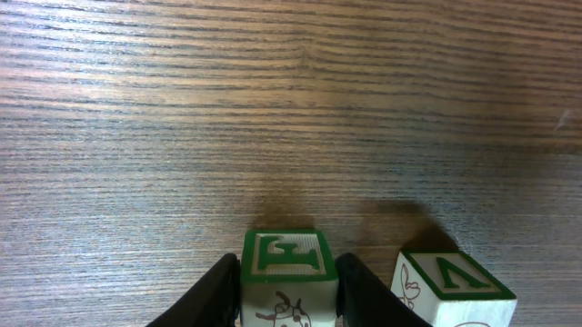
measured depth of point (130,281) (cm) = 11.4
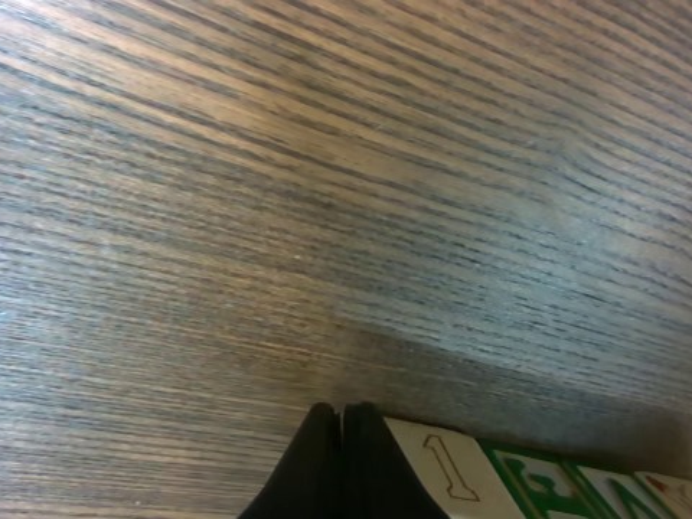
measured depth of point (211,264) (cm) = 9.2
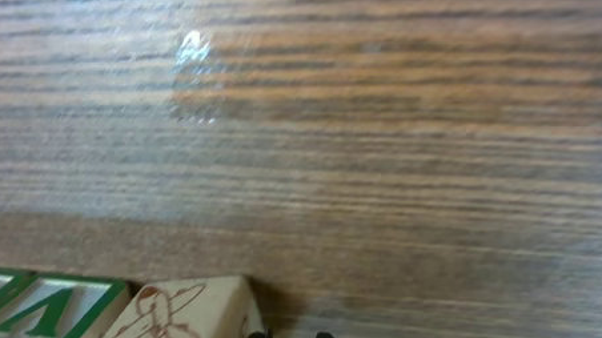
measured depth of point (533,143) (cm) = 8.3
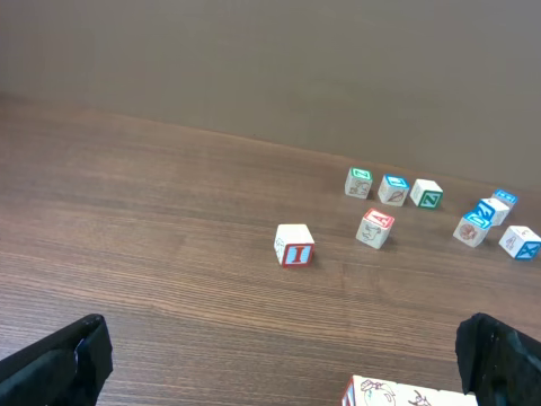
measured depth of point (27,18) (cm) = 55.6
